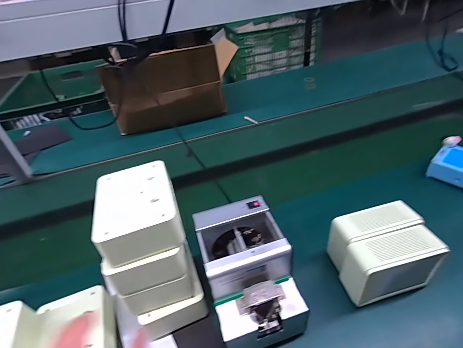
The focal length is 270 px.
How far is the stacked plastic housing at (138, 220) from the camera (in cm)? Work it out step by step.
Edge pixels: (91, 238), (179, 213)
Real size ~ 13.4 cm
Size in pixels = sqrt((179 - 91)**2 + (238 - 213)**2) = 91 px
Depth = focal length * real size / size in pixels = 270 * 13.4 / 91 = 39.8 cm
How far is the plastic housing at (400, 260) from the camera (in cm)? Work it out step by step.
Edge pixels: (339, 280), (446, 245)
Real size ~ 18.5 cm
Size in pixels = sqrt((446 - 339)**2 + (280 - 245)**2) = 113 px
Depth = focal length * real size / size in pixels = 270 * 18.5 / 113 = 44.2 cm
